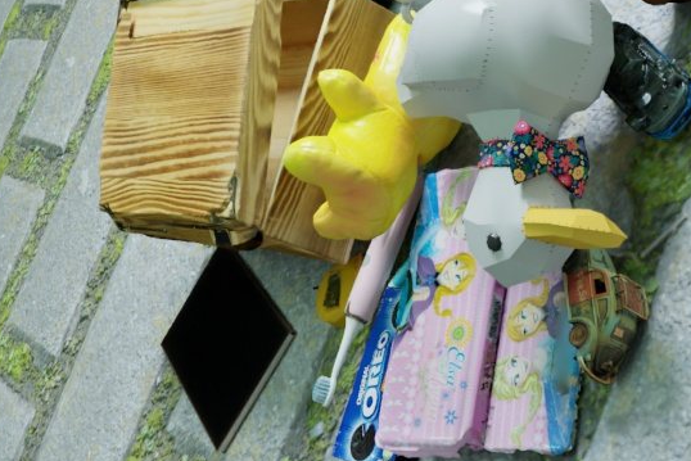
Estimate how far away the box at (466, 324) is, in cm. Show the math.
Endpoints: (474, 167), (437, 456)
Physical size ≈ 21.9 cm
Apparent size = √((474 - 437)² + (456 - 167)²) = 291 px
Focal length ≈ 1180 px
Depth = focal length · physical size / apparent size = 1180 · 21.9 / 291 = 88.8 cm
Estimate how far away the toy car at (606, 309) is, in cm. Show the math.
Endpoints: (602, 250), (610, 383)
Physical size ≈ 9.2 cm
Apparent size = √((610 - 602)² + (383 - 250)²) = 133 px
Depth = focal length · physical size / apparent size = 1180 · 9.2 / 133 = 81.6 cm
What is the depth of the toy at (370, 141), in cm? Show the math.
Endpoints: (315, 230), (460, 122)
Physical size ≈ 14.8 cm
Apparent size = √((460 - 315)² + (230 - 122)²) = 181 px
Depth = focal length · physical size / apparent size = 1180 · 14.8 / 181 = 96.5 cm
